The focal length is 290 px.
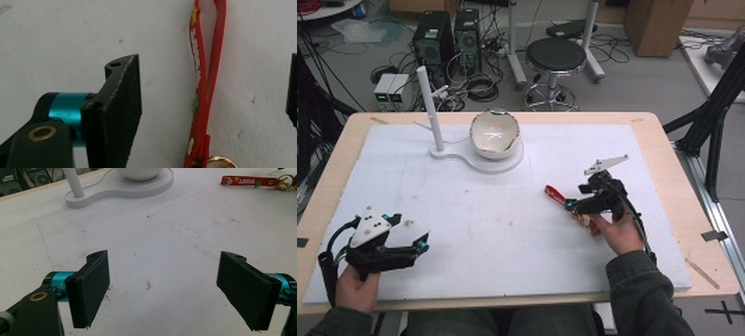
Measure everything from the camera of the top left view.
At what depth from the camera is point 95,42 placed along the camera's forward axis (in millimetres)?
172

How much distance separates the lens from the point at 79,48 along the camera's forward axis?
17.2 cm

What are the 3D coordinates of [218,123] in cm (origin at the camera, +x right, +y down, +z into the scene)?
(3.5, 2.0, 14.3)

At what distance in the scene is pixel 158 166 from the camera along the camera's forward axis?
14.0 cm

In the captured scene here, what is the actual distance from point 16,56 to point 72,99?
0.365ft

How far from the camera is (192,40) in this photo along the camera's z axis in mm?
157

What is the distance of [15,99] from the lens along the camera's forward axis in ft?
0.544

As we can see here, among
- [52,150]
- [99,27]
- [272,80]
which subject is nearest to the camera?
[52,150]

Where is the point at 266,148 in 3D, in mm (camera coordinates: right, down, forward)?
(57, 31, 135)

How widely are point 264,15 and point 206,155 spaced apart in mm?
89

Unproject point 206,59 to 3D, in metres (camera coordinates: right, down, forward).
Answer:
(0.032, -0.013, 0.156)

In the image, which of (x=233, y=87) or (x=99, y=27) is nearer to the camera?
(x=233, y=87)

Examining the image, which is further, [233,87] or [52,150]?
[233,87]

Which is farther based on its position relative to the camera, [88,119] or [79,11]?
[79,11]

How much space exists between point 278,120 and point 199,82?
0.044 metres

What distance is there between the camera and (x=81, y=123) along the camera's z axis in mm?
70

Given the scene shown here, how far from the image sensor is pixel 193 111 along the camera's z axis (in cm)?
14.4

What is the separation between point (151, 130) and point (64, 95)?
71mm

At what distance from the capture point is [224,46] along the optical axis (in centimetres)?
15.7

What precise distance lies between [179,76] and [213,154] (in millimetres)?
44

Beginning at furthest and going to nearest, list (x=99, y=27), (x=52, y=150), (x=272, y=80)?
(x=99, y=27)
(x=272, y=80)
(x=52, y=150)

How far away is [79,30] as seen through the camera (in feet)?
0.578

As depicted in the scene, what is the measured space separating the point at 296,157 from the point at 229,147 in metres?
0.031
